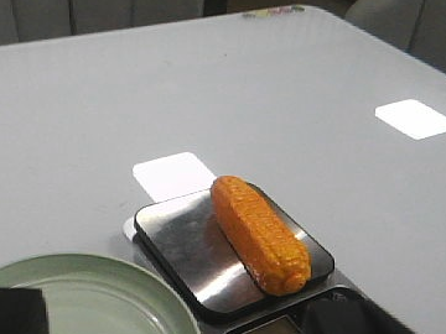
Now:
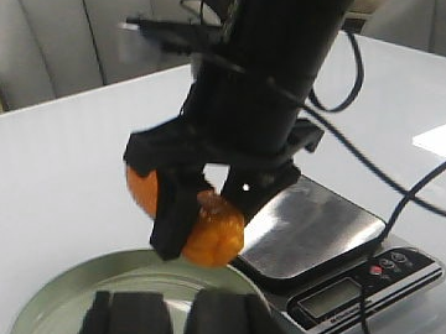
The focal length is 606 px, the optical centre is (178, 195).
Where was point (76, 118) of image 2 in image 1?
[33, 71]
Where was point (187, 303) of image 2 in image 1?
[119, 319]
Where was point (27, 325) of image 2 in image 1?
out of view
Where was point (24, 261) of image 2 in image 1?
out of view
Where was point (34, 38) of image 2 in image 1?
out of view
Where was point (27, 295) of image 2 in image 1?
out of view
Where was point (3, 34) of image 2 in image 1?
out of view
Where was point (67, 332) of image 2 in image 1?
out of view
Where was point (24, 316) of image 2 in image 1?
out of view
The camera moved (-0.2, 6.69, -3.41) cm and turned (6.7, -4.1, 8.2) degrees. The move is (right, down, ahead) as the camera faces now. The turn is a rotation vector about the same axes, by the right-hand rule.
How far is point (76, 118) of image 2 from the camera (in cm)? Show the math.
Match in image 1: (33, 71)
Lens distortion: small
Without the rotation = (33, 71) rotated by (-6.7, 4.1, -8.2) degrees = (69, 163)
Disparity in y = 163 - 118 = 45 px
Pixels from centre = 163 - 195 = -32 px
Depth = (focal length * move down - pixels from centre * move ahead) / disparity = (606 * 6.69 - (-32) * (-3.41)) / 45 = (4054.14 - 109.12) / 45 = 3945.02 / 45 = 87.7 cm
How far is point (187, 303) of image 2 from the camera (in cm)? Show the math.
Match in image 1: (119, 319)
Lens distortion: small
Without the rotation = (119, 319) rotated by (-6.7, 4.1, -8.2) degrees = (185, 399)
Disparity in y = 399 - 303 = 96 px
Pixels from centre = 399 - 195 = 204 px
Depth = (focal length * move down - pixels from centre * move ahead) / disparity = (606 * 6.69 - 204 * (-3.41)) / 96 = (4054.14 - (-695.64)) / 96 = 4749.78 / 96 = 49.5 cm
